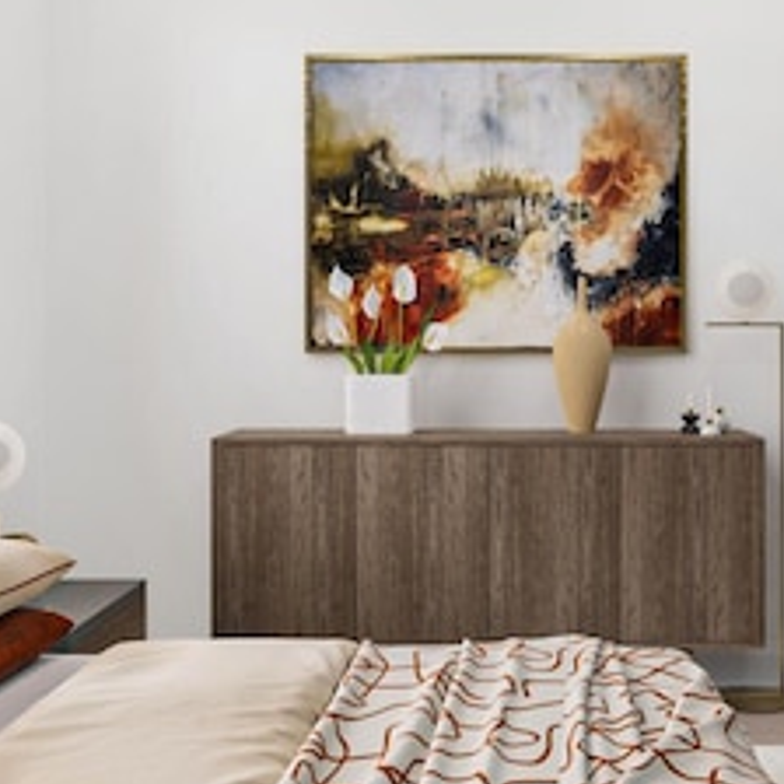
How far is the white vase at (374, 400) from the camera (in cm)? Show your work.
Edges: (343, 403), (414, 403)
Real size ≈ 22.1 cm
Apparent size = 414 - 343 = 71 px
Focal length ≈ 1330 px
Depth = focal length × real size / apparent size = 1330 × 22.1 / 71 = 414.0 cm
